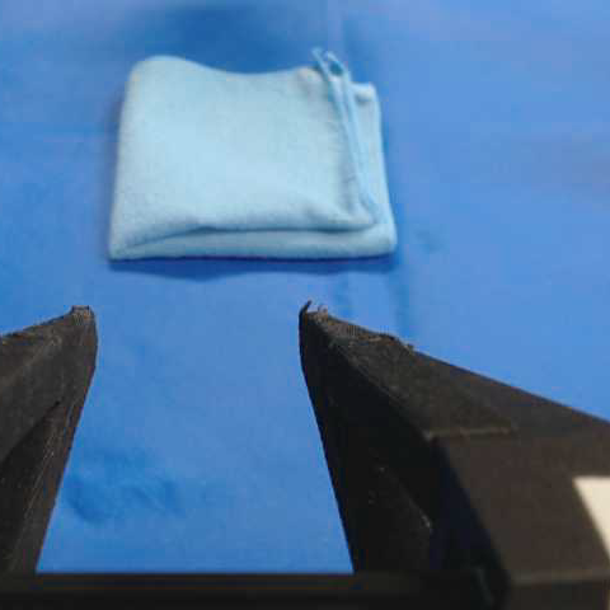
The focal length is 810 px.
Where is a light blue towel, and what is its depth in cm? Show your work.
Pixel: (240, 164)
Opposite edges: (118, 155), (381, 155)
Size in the image = 381 - 118 = 263 px
True size ≈ 14.5 cm
Distance = focal length * true size / size in the image = 810 * 14.5 / 263 = 44.7 cm
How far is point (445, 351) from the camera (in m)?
0.37
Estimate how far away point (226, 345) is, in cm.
37.6
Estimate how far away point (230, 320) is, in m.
0.39
